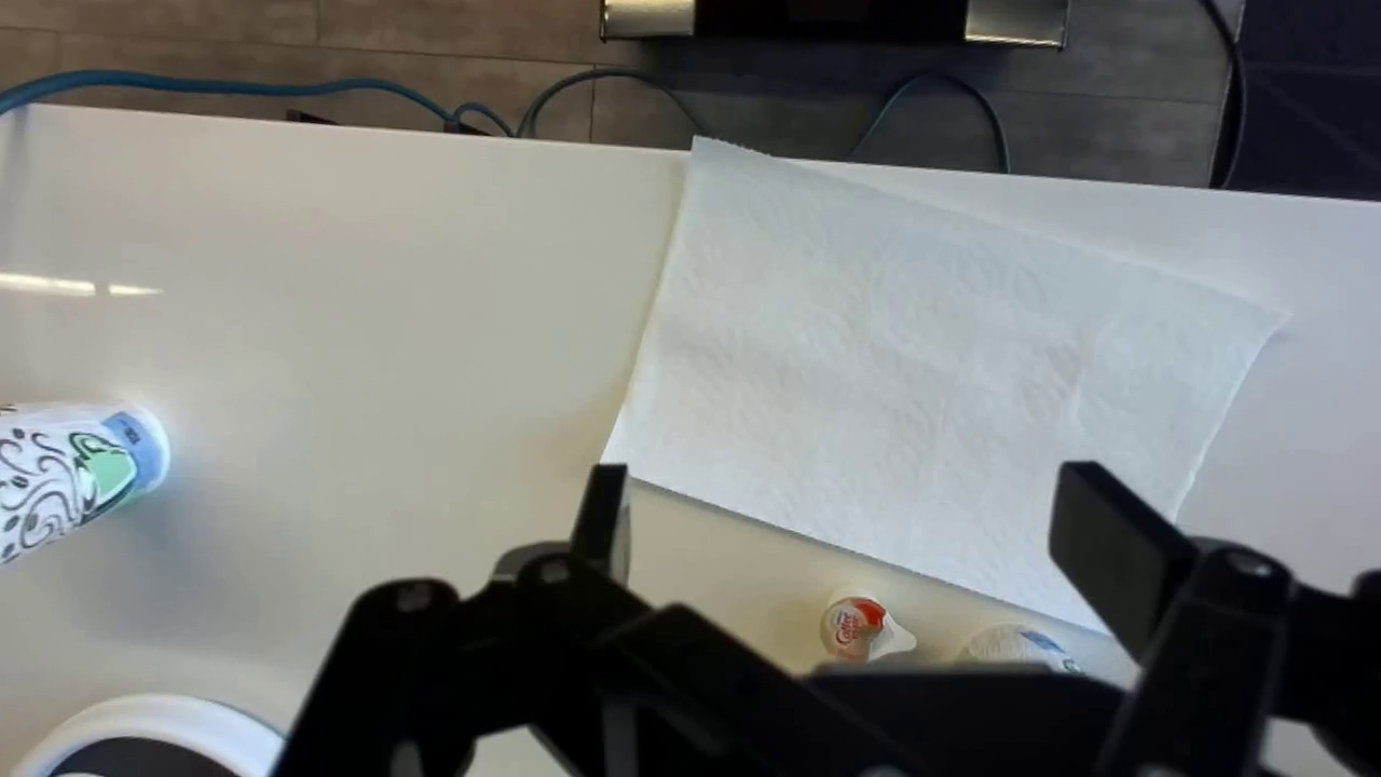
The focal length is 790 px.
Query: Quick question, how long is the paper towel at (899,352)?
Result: Maybe 28 centimeters.
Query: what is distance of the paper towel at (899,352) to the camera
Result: The depth is 39 centimeters.
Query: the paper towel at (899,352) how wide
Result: It measures about 18 centimeters.
